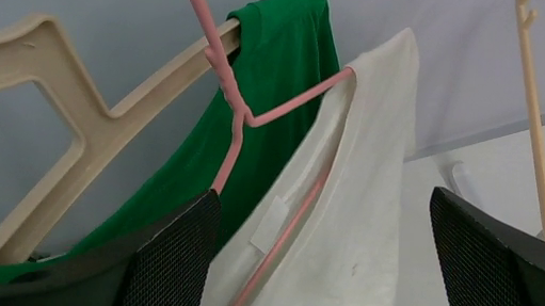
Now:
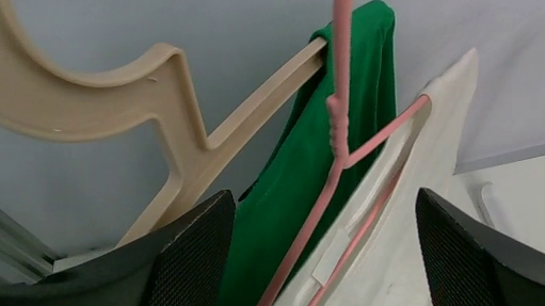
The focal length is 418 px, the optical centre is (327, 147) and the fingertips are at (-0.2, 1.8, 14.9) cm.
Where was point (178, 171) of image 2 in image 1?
[78, 136]
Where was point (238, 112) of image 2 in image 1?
[146, 86]
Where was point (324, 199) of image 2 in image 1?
[233, 154]
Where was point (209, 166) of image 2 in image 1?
[118, 135]
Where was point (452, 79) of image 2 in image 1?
[382, 55]
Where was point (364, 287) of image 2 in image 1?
[322, 264]
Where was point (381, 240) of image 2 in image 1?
[330, 212]
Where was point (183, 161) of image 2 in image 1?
[82, 126]
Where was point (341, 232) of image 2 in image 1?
[278, 200]
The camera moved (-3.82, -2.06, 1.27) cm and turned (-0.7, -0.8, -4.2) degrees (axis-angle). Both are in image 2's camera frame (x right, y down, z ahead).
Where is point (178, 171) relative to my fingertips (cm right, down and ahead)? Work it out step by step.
Match in image 1: (78, 136)
Lens distortion: small
Corrected for the turn = (78, 136) rotated by (0.7, 0.8, 4.2) degrees = (87, 113)
Parallax in x = 87 - 178 = -91 px
Pixels from centre = 87 - 327 = -240 px
Depth = (focal length * move right - pixels from centre * move ahead) / parallax = (418 * (-3.82) - (-240) * 1.27) / (-91) = (-1596.76 - (-304.8)) / (-91) = -1291.96 / (-91) = 14.2 cm
Right of the camera = (x - centre x) * depth / focal length = (178 - 327) * 14.2 / 418 = -5.1 cm
Down from the camera = (y - centre y) * depth / focal length = (171 - 147) * 14.2 / 418 = 0.8 cm
From the fingertips = (right, down, depth) - fingertips = (-5.1, 0.8, 14.2) - (-0.2, 1.8, 14.9) = (-4.9, -1.0, -0.7) cm
Between the fingers? maybe
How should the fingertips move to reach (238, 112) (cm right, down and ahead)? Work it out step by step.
Match in image 1: (146, 86)
Lens distortion: small
Corrected for the turn = (146, 86) rotated by (0.7, 0.8, 4.2) degrees = (158, 68)
Parallax in x = 158 - 238 = -80 px
Pixels from centre = 158 - 327 = -169 px
Depth = (focal length * move right - pixels from centre * move ahead) / parallax = (418 * (-3.82) - (-169) * 1.27) / (-80) = (-1596.76 - (-214.63)) / (-80) = -1382.13 / (-80) = 17.3 cm
Right of the camera = (x - centre x) * depth / focal length = (238 - 327) * 17.3 / 418 = -3.7 cm
Down from the camera = (y - centre y) * depth / focal length = (112 - 147) * 17.3 / 418 = -1.4 cm
From the fingertips = (right, down, depth) - fingertips = (-3.7, -1.4, 17.3) - (-0.2, 1.8, 14.9) = (-3.5, -3.2, 2.4) cm
Between the fingers? no
